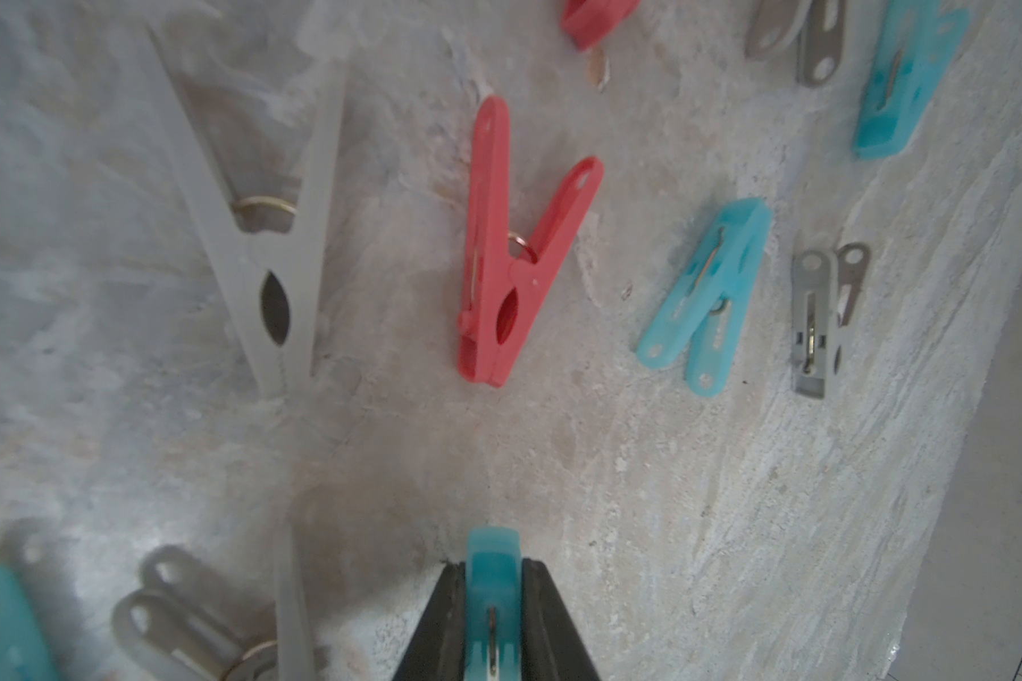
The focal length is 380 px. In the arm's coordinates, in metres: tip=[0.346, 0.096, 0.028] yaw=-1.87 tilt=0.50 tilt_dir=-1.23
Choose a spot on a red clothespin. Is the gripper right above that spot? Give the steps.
Red clothespin: at (507, 285)
Going straight down, the gripper lands at: (495, 579)
Offset right in the picture ≈ 0.001 m
Offset up in the picture ≈ 0.066 m
Picture right, in the arm's axes = (cos(yaw), sin(yaw)) = (cos(-1.87), sin(-1.87)) = (-0.295, -0.956)
Picture up, in the arm's axes = (-sin(yaw), cos(yaw)) = (0.956, -0.295)
Move = offset right × picture right + offset up × picture up = 0.001 × (-0.295, -0.956) + 0.066 × (0.956, -0.295) = (0.063, -0.020) m
Goal = tip + move = (0.346, 0.096) + (0.063, -0.020) = (0.409, 0.076) m
Length of the move = √(0.063² + (-0.020)²) = 0.066 m
Lined up (within 0.02 m)? 0.066 ≥ 0.02, so no
